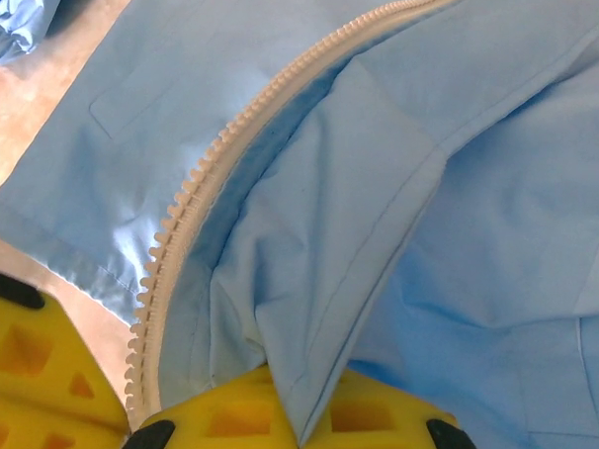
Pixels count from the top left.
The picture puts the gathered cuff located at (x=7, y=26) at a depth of 36.9 cm.
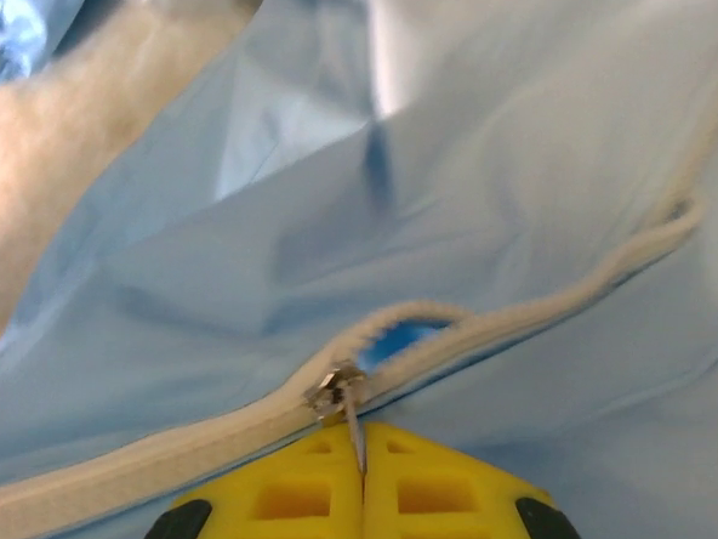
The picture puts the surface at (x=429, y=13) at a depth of 21.2 cm.
